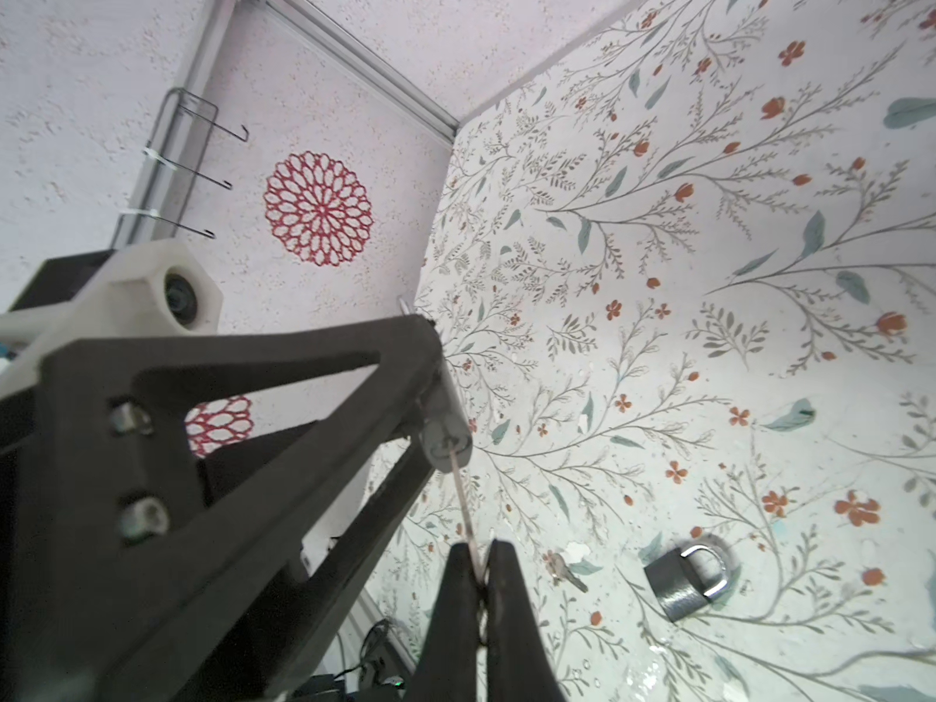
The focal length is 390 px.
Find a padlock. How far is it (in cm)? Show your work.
Position in the image: (680, 588)
Edges: (656, 595), (725, 559)
Span in the image = √((725 - 656)² + (595 - 559)²) = 78 px
Actual span ≈ 4.8 cm
Distance = focal length × actual span / span in the image = 390 × 4.8 / 78 = 24.0 cm
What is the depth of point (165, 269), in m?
0.134
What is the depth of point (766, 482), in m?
0.235
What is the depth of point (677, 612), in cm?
24.3
